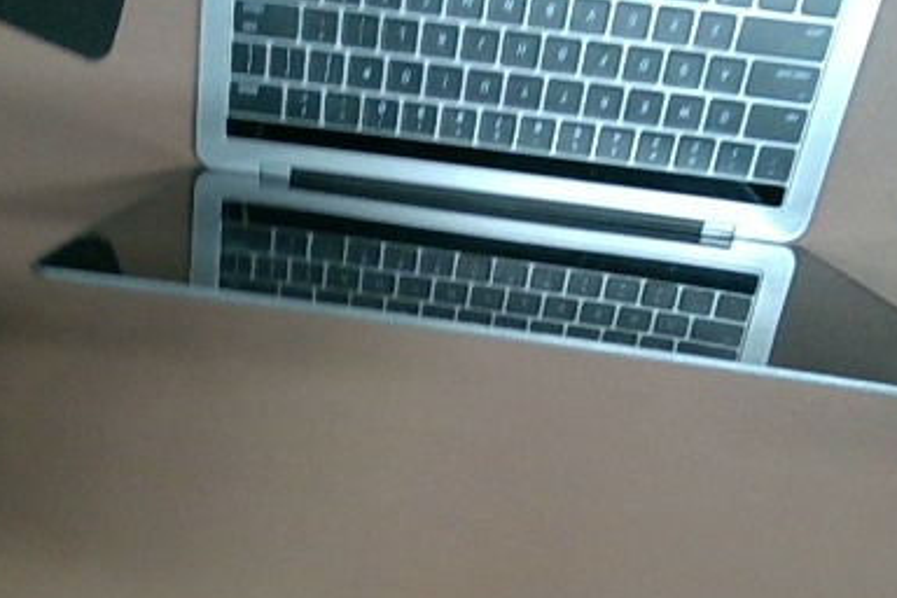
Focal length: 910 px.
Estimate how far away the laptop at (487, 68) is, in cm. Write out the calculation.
True span ≈ 30.1 cm
Edges: (203, 58), (854, 83)
Span in pixels = √((854 - 203)² + (83 - 58)²) = 651 px
Depth = focal length · true span / span in pixels = 910 · 30.1 / 651 = 42.1 cm
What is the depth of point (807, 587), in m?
0.519
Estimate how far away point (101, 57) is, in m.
0.445
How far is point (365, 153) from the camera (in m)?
0.444
